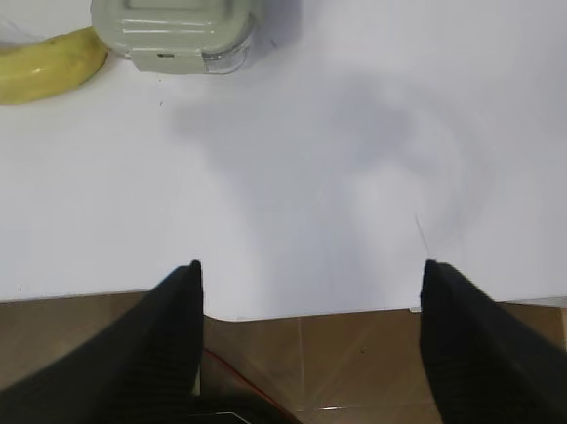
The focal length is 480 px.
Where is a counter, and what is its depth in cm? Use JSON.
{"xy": [390, 126], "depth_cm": 34.2}
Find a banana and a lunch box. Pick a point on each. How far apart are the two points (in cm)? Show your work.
Banana: pixel (49, 62), depth ≈ 32.0 cm
Lunch box: pixel (177, 19), depth ≈ 29.4 cm
Offset across the image ≈ 9.4 cm
Depth offset = 32.0 - 29.4 = 2.6 cm
Distance = √(offset across the image² + depth offset²) = √(9.4² + 2.6²) = 9.8 cm
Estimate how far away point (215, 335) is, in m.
1.094
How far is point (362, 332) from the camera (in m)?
1.079
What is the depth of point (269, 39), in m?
0.360
